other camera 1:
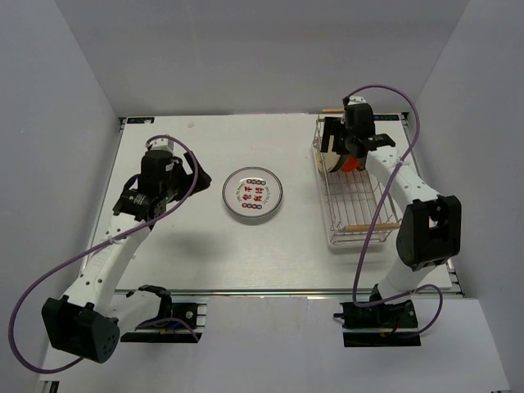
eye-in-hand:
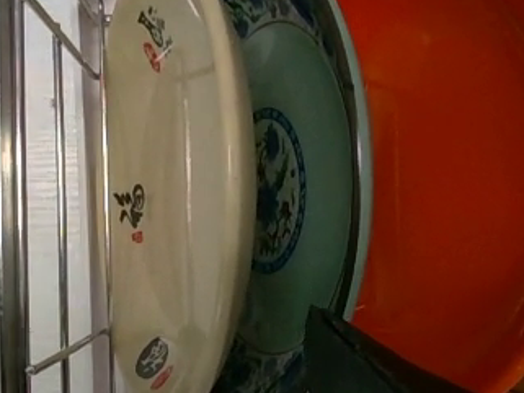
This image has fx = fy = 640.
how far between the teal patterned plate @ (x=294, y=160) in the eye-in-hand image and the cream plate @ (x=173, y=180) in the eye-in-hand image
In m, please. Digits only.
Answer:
0.042
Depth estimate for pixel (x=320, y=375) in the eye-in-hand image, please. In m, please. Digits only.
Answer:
0.135
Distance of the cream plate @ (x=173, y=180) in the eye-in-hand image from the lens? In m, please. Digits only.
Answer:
0.211
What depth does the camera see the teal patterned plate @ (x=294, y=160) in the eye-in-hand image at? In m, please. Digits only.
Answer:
0.194
